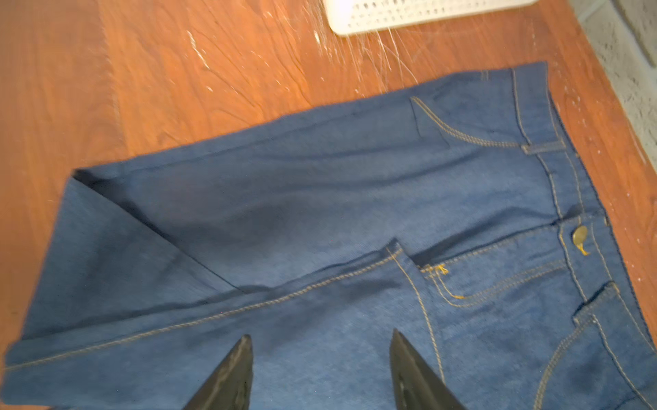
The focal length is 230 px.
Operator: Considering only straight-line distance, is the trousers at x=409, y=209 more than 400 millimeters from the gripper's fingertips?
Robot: no
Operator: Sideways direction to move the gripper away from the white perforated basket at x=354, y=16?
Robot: left
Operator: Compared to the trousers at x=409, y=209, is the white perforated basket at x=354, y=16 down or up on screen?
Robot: up
